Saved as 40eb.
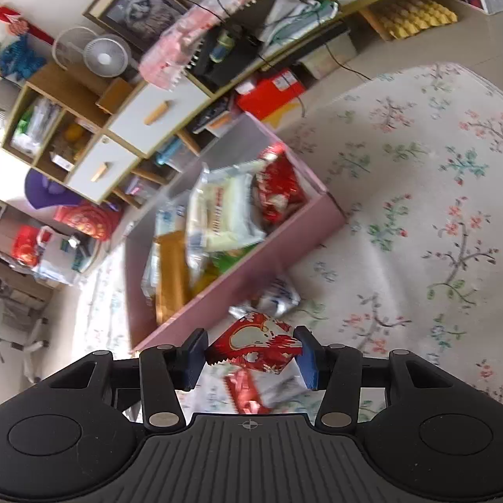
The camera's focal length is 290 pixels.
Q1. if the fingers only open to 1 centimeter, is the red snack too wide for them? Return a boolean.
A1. True

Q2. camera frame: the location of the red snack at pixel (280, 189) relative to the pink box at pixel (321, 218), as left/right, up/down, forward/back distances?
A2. Left: 3 centimeters / up: 2 centimeters / forward: 1 centimeter

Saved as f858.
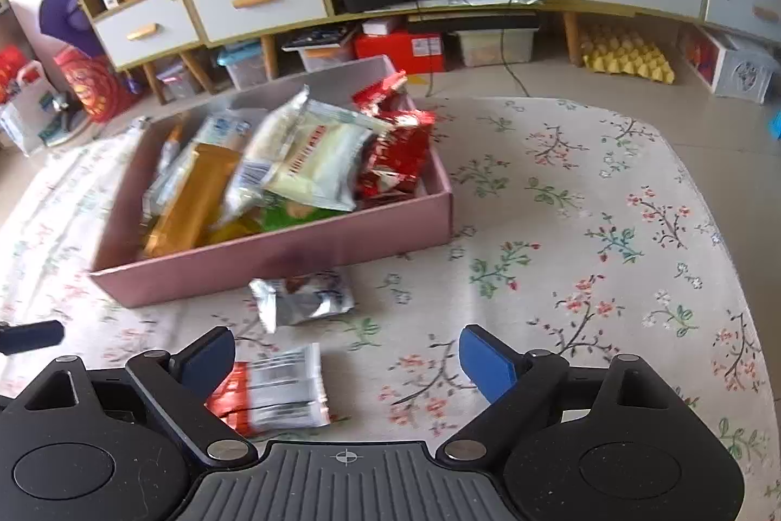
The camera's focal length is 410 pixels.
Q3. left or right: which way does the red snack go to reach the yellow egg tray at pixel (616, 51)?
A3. Right

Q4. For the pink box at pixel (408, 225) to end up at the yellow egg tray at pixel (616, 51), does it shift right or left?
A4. Right

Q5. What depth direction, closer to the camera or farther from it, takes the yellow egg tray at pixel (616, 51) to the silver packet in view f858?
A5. Closer

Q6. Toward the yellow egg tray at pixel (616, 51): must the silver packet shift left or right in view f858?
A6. Right

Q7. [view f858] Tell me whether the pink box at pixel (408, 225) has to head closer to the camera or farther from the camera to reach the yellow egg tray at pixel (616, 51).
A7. Farther

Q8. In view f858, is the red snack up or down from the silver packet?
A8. Up

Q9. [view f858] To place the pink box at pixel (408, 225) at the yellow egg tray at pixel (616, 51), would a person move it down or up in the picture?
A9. Up

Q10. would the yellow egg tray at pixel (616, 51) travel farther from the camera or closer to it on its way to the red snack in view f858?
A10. Closer

